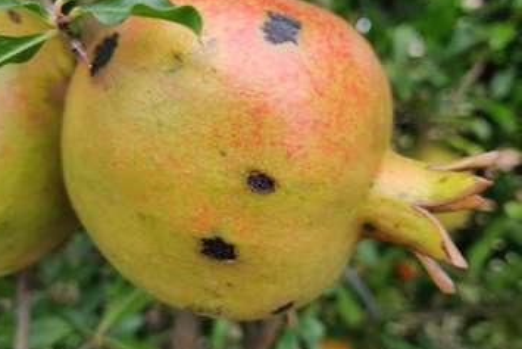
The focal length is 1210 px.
[INFO] depth at the green leaf at pixel (141, 8): 31.7 centimeters.
